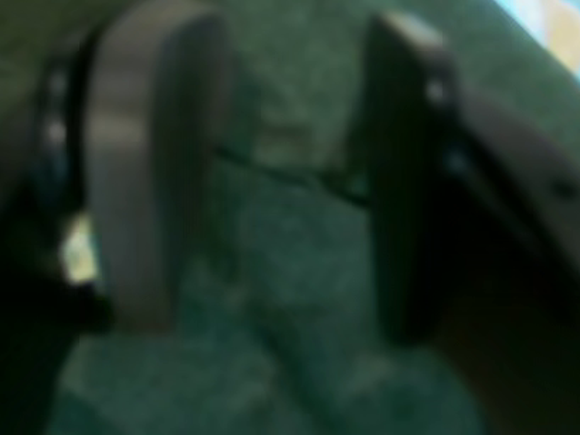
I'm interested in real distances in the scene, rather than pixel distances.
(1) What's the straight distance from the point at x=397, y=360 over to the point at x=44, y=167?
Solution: 11.9 centimeters
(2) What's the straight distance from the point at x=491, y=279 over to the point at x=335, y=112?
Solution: 9.4 centimeters
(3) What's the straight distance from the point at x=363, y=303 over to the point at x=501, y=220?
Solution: 10.2 centimeters
